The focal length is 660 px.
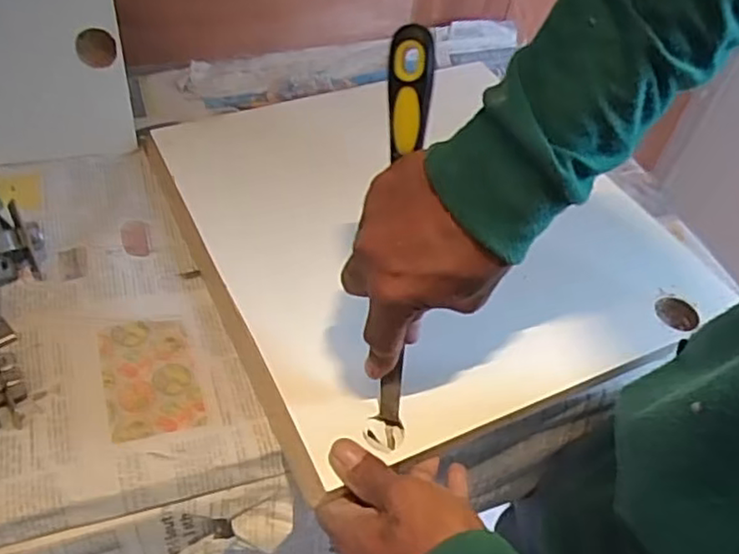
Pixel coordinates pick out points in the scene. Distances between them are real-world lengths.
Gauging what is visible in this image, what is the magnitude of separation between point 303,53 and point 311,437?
1.619ft

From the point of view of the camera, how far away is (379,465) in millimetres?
416

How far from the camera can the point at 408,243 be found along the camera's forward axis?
1.182ft

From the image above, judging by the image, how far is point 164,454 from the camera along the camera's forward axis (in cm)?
43.4

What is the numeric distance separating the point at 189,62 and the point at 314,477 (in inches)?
20.65

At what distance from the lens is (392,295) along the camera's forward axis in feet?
1.202

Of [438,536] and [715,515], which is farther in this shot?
[438,536]

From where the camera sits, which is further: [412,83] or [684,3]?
[412,83]

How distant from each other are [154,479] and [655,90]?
36.7cm

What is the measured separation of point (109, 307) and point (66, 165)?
178 mm

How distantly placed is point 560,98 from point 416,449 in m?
0.239

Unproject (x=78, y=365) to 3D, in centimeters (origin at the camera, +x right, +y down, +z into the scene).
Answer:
(-21.2, 6.4, 46.9)

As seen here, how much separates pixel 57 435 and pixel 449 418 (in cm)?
26.7

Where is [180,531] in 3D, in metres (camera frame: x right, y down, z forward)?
(-0.131, 0.176, 0.450)

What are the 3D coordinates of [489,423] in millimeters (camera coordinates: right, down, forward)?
(82, 101, 461)

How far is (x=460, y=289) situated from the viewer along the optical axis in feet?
1.203

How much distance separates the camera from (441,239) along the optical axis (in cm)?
35.5

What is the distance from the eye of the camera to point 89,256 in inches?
20.98

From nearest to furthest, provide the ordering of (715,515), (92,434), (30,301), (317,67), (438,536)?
1. (715,515)
2. (438,536)
3. (92,434)
4. (30,301)
5. (317,67)

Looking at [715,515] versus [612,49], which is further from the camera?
[612,49]

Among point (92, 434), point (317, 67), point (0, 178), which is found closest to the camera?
point (92, 434)

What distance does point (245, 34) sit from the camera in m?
0.756

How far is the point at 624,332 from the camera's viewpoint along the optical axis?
0.529m
